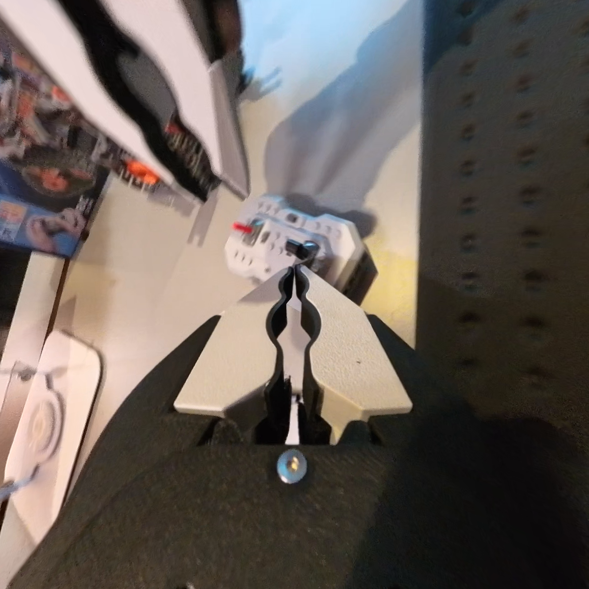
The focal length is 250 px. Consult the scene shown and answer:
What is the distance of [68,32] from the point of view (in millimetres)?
92

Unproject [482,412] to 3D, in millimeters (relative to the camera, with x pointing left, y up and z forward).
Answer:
(-88, -55, 115)

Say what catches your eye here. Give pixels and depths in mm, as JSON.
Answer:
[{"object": "printed box", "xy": [41, 178], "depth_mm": 330}]

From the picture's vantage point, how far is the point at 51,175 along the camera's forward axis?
33.6cm

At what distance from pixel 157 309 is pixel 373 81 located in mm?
293

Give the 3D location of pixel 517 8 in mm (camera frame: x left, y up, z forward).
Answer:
(-125, 161, 139)

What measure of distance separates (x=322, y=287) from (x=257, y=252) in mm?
72

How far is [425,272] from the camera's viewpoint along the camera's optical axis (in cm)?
14.5

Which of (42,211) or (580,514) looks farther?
(42,211)

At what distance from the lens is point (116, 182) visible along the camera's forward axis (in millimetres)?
372

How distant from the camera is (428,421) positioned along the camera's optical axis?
2.39 inches

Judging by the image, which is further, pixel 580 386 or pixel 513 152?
pixel 513 152

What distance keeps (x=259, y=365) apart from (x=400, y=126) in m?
0.20

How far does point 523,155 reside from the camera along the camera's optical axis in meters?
0.13

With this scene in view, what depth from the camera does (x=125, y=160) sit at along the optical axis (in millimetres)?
276

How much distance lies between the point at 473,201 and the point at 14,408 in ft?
2.08

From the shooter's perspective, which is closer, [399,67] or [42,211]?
[399,67]

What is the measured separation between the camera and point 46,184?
336 millimetres
